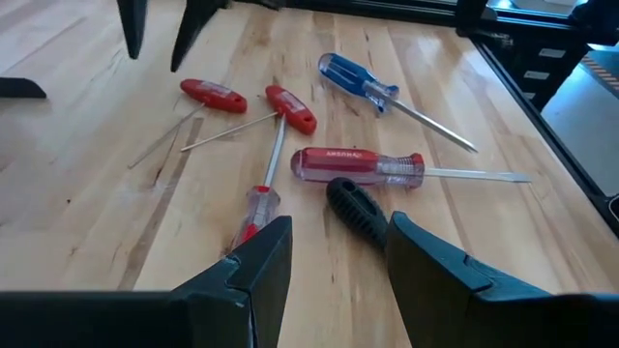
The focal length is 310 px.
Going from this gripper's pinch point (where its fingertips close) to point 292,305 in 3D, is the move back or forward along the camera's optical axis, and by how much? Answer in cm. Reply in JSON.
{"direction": "forward", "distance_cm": 8.2}

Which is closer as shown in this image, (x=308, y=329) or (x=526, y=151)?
(x=308, y=329)

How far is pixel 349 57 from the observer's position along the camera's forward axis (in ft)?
1.405

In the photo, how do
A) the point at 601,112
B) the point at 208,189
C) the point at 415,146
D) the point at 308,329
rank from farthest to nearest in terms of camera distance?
the point at 601,112 → the point at 415,146 → the point at 208,189 → the point at 308,329

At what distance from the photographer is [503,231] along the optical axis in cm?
25.0

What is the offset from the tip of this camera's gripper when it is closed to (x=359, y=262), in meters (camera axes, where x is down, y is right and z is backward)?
(0.040, 0.023, -0.107)

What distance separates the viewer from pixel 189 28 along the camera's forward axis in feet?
0.808

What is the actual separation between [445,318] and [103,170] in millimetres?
268

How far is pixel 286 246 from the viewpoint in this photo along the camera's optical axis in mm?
88

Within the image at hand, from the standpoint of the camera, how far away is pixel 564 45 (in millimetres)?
556

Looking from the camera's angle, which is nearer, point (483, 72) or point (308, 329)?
point (308, 329)

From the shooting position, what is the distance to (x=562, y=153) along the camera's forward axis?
12.91 inches

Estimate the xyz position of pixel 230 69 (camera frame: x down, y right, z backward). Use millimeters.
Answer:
(-130, -98, -376)

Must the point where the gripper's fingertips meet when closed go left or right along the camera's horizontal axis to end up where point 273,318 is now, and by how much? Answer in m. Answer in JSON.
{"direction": "left", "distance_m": 0.020}

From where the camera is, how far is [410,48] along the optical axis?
46.8 cm

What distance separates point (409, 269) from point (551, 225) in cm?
24.6

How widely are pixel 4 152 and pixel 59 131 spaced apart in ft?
0.129

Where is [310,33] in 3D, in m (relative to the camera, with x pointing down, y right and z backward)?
(-0.216, -0.002, -0.470)

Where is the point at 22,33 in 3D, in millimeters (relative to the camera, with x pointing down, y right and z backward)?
(-176, -355, -381)

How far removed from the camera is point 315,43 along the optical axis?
1.463ft

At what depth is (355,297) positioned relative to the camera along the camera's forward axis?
200mm

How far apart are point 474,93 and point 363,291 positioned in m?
0.318

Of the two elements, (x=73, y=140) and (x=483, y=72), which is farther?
(x=483, y=72)

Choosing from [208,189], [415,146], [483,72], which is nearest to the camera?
[208,189]

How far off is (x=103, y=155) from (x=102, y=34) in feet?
0.790

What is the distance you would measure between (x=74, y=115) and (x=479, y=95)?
0.449 m

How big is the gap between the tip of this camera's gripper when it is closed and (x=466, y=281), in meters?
0.052
